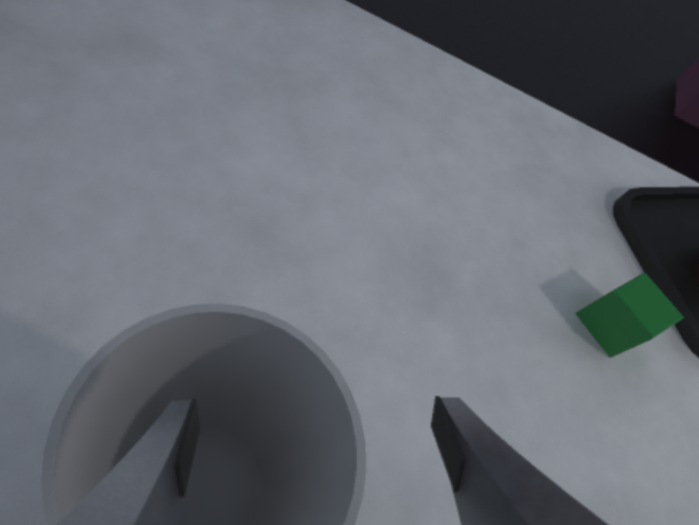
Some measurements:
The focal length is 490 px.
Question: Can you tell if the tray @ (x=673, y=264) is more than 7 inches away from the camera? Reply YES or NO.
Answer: YES

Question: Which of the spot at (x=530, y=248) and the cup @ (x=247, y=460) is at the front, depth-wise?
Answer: The cup @ (x=247, y=460)

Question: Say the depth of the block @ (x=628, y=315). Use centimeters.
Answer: Approximately 32.6 centimeters

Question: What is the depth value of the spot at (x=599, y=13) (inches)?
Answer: Approximately 94.9 inches

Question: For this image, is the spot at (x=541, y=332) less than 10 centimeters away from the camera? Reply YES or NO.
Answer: NO

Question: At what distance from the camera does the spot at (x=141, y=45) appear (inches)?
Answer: Approximately 14.5 inches

